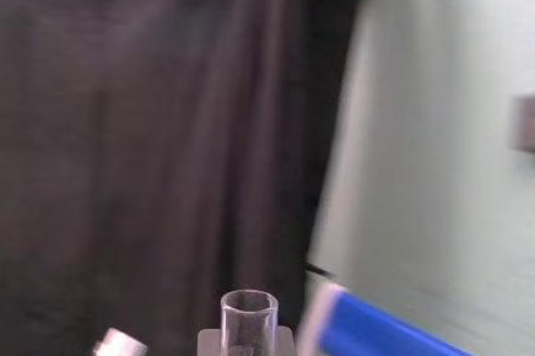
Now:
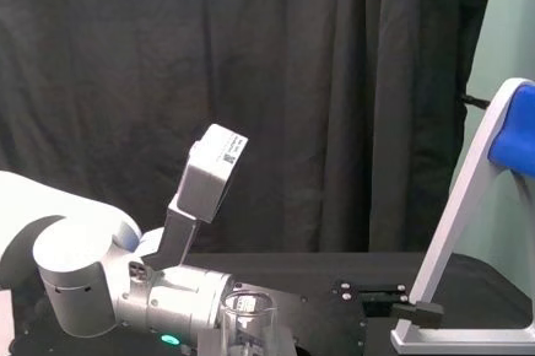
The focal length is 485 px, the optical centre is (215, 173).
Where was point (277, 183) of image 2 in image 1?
[147, 331]
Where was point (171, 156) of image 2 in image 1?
[43, 301]
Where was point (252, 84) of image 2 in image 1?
[131, 235]
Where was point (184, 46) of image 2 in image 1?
[71, 194]
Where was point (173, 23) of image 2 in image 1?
[63, 174]
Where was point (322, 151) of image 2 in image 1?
[191, 304]
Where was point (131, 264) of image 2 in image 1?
out of view
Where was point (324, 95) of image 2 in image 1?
[196, 252]
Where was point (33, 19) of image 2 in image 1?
out of view
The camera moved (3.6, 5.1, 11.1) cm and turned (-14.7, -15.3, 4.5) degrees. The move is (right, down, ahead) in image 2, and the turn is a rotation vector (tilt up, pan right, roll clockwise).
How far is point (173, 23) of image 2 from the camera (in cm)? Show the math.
Match in image 1: (63, 174)
Lens distortion: small
Corrected for the turn = (63, 174) rotated by (14.7, 15.3, -4.5) degrees = (191, 56)
Disparity in y = 56 - 23 = 33 px
Pixels from centre = 56 - 173 = -117 px
Depth = (focal length · move down - pixels from centre · move ahead) / disparity = (485 · 5.1 - (-117) · 11.1) / 33 = (2473.5 - (-1298.7)) / 33 = 3772.2 / 33 = 114.3 cm
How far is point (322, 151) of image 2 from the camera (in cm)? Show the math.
Match in image 1: (191, 304)
Lens distortion: small
Corrected for the turn = (191, 304) rotated by (14.7, 15.3, -4.5) degrees = (327, 174)
Disparity in y = 174 - 151 = 23 px
Pixels from centre = 174 - 173 = 1 px
Depth = (focal length · move down - pixels from centre · move ahead) / disparity = (485 · 5.1 - 1 · 11.1) / 23 = (2473.5 - 11.1) / 23 = 2462.4 / 23 = 107.1 cm
